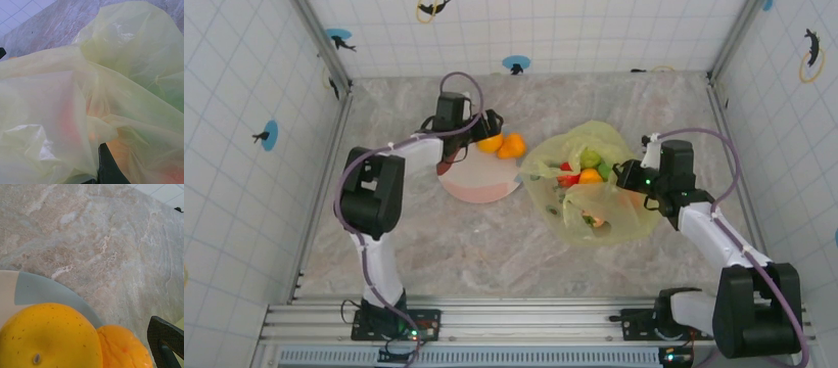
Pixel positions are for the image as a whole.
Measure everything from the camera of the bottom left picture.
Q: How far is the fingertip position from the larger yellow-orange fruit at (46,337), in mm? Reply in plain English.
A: Distance from the claw tips to the larger yellow-orange fruit at (46,337) is estimated at 16 mm.
